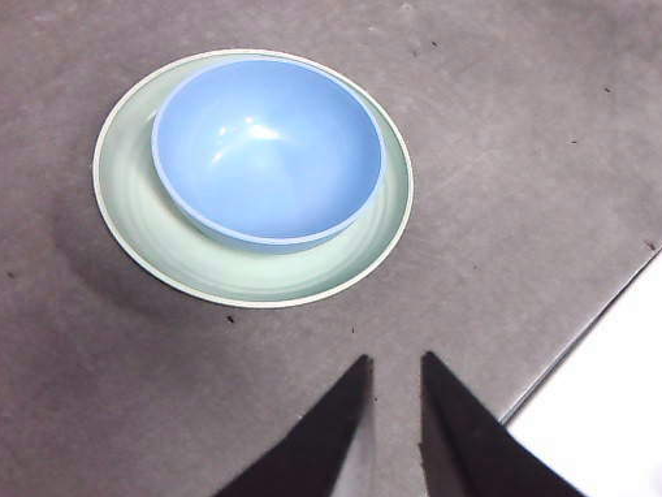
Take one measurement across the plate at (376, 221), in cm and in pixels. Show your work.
Physical size: about 20.1 cm
Edge pixels: (92, 178), (411, 178)
Apparent size = 411 - 92 = 319 px
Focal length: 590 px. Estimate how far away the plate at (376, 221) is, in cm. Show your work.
Depth = focal length * physical size / apparent size = 590 * 20.1 / 319 = 37.2 cm
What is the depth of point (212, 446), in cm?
32.0
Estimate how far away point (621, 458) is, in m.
0.373
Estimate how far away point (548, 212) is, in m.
0.457
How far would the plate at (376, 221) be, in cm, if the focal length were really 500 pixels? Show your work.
Depth = focal length * physical size / apparent size = 500 * 20.1 / 319 = 31.5 cm
